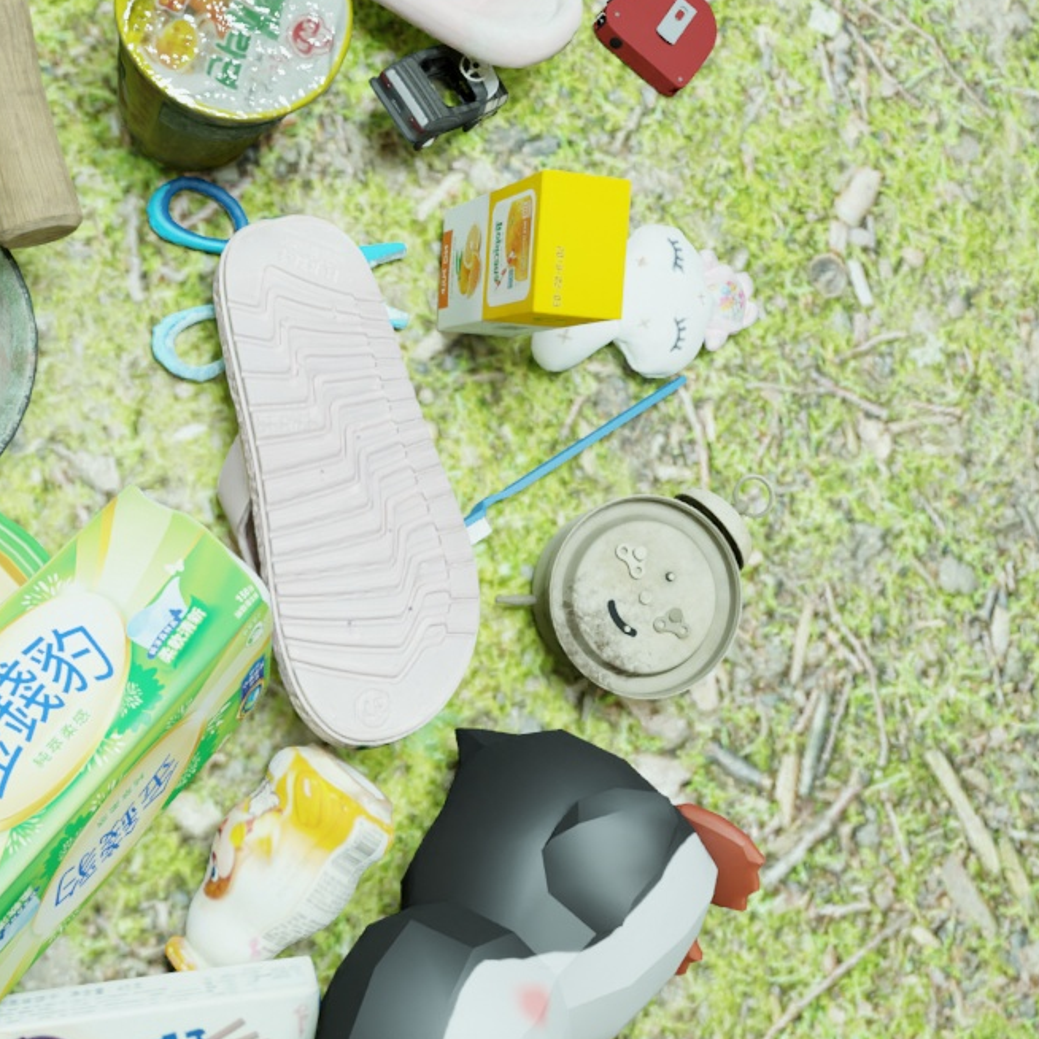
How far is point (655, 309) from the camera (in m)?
0.701
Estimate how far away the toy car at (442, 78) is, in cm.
68.9
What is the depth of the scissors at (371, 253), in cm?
68.2
